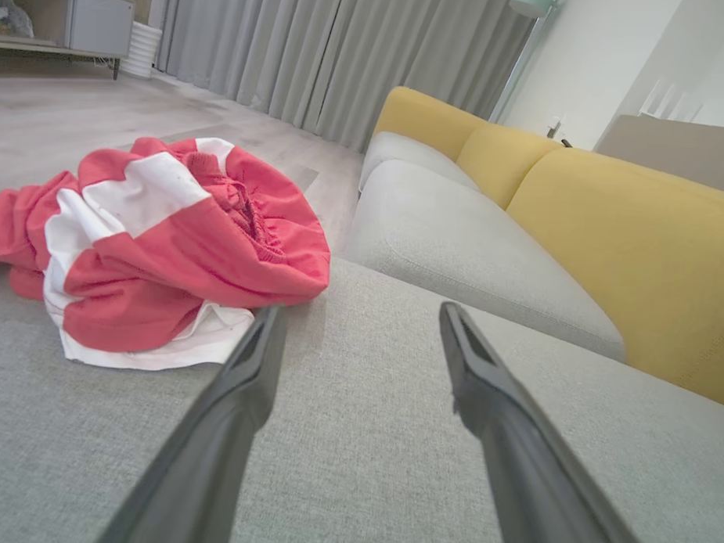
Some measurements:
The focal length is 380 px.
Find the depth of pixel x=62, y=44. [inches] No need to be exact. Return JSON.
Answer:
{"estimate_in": 78}
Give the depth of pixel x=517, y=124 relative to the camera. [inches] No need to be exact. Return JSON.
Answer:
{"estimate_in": 111}
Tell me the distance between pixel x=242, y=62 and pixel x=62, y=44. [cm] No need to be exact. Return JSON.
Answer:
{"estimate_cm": 165}
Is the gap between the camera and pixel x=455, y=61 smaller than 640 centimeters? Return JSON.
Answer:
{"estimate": true}
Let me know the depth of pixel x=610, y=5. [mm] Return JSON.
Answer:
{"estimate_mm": 2135}
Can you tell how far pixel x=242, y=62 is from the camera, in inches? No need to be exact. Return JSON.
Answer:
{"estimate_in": 134}
